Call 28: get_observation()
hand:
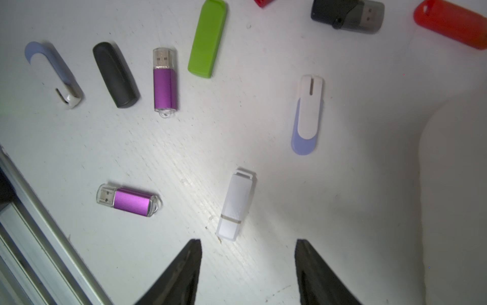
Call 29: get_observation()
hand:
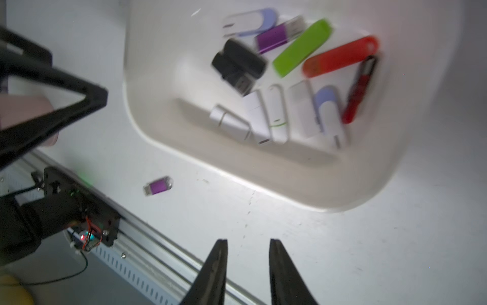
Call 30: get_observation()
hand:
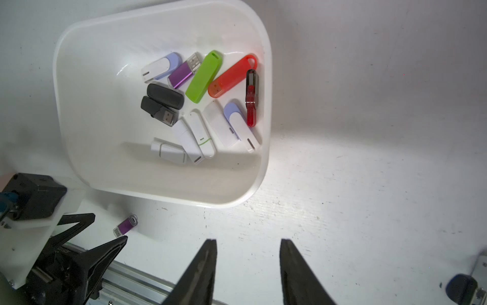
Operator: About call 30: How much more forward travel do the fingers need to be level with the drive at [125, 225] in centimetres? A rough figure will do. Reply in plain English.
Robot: 13 centimeters in the pointing direction.
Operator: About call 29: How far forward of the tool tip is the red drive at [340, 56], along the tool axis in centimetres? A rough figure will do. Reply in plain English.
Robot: 12 centimeters forward.
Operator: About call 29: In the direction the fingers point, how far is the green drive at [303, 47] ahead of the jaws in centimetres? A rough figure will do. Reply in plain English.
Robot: It's 13 centimeters.
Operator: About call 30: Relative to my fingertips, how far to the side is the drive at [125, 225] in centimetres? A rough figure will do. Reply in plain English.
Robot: Probably 19 centimeters left.
